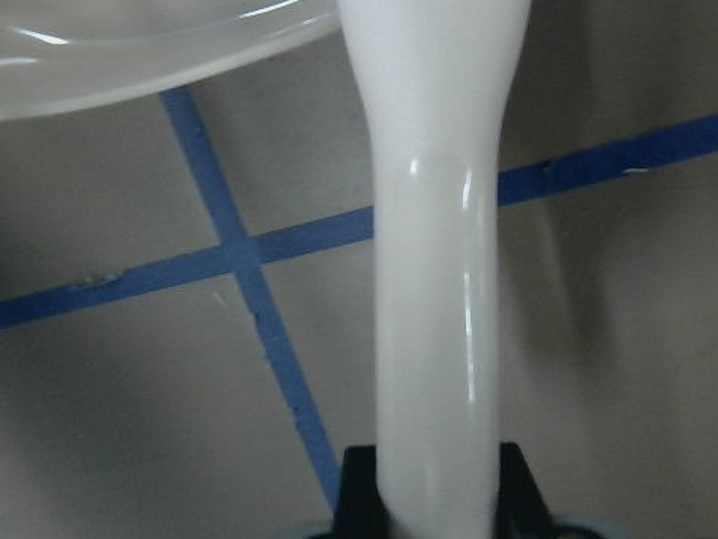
- need distance point <416, 372> to point <273, 219>
Report lengths in meters.
= 0.100
- Checking: how far is point <56, 413> from my camera right now? Report lengths in meters.
= 0.270
- What's the camera's distance to point <190, 245>? Report lengths in meters.
= 0.227
- How far from point <56, 161> is point <190, 245>? Report lengths in meters.
= 0.050
- Depth check: is point <123, 504> in front of point <222, 149> from the camera's point of view?
= no
